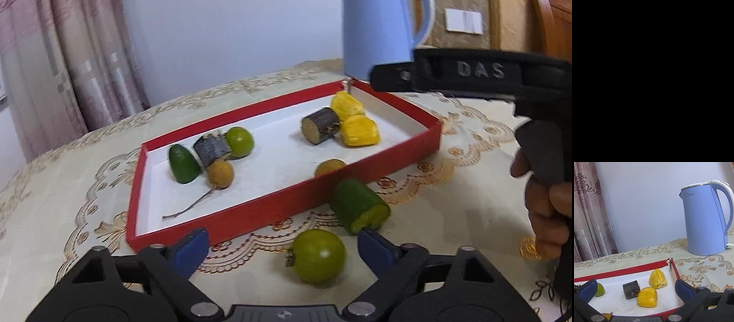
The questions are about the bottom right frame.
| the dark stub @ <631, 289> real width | 0.035 m |
